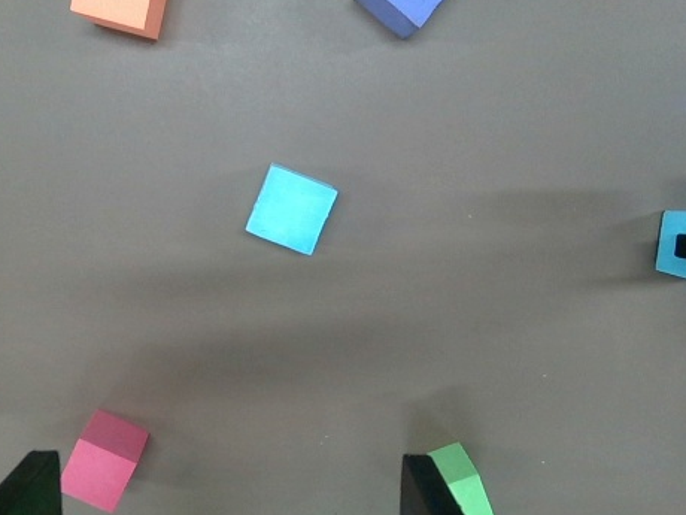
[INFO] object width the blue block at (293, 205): 0.059 m
